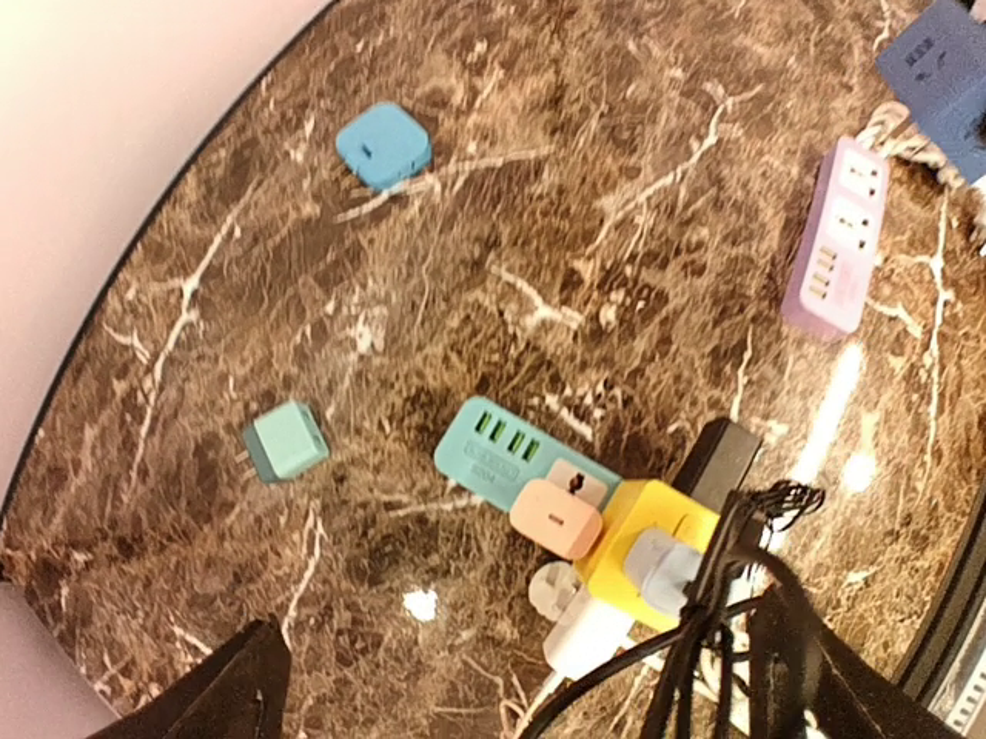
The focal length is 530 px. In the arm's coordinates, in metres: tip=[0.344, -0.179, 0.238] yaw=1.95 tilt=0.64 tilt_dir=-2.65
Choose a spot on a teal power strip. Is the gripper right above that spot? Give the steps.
Teal power strip: pixel (490, 450)
Going straight down, the gripper lands at: (524, 538)
Offset right in the picture ≈ -0.017 m
Offset up in the picture ≈ 0.053 m
Picture right, in the arm's axes = (cos(yaw), sin(yaw)) = (cos(1.95), sin(1.95)) = (-0.370, 0.929)
Picture up, in the arm's axes = (-sin(yaw), cos(yaw)) = (-0.929, -0.370)
Move = offset right × picture right + offset up × picture up = -0.017 × (-0.370, 0.929) + 0.053 × (-0.929, -0.370) = (-0.043, -0.035) m
Goal = tip + move = (0.344, -0.179) + (-0.043, -0.035) = (0.301, -0.214) m
Length of the move = √((-0.043)² + (-0.035)²) = 0.055 m
Lined up (within 0.02 m)? 0.055 ≥ 0.02, so no
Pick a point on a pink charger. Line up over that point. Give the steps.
Pink charger: pixel (556, 519)
Going straight down, the gripper lands at: (524, 538)
Offset right in the picture ≈ 0.018 m
Offset up in the picture ≈ 0.015 m
Picture right, in the arm's axes = (cos(yaw), sin(yaw)) = (cos(1.95), sin(1.95)) = (-0.370, 0.929)
Picture up, in the arm's axes = (-sin(yaw), cos(yaw)) = (-0.929, -0.370)
Move = offset right × picture right + offset up × picture up = 0.018 × (-0.370, 0.929) + 0.015 × (-0.929, -0.370) = (-0.021, 0.011) m
Goal = tip + move = (0.344, -0.179) + (-0.021, 0.011) = (0.323, -0.168) m
Length of the move = √((-0.021)² + 0.011²) = 0.024 m
Lined up before moving (within 0.02 m)? 0.024 ≥ 0.02, so no
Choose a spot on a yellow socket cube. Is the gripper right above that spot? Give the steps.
Yellow socket cube: pixel (641, 504)
Going straight down, the gripper lands at: (524, 538)
Offset right in the picture ≈ 0.056 m
Offset up in the picture ≈ 0.022 m
Picture right, in the arm's axes = (cos(yaw), sin(yaw)) = (cos(1.95), sin(1.95)) = (-0.370, 0.929)
Picture up, in the arm's axes = (-sin(yaw), cos(yaw)) = (-0.929, -0.370)
Move = offset right × picture right + offset up × picture up = 0.056 × (-0.370, 0.929) + 0.022 × (-0.929, -0.370) = (-0.041, 0.044) m
Goal = tip + move = (0.344, -0.179) + (-0.041, 0.044) = (0.303, -0.135) m
Length of the move = √((-0.041)² + 0.044²) = 0.060 m
Lined up (within 0.02 m)? 0.060 ≥ 0.02, so no
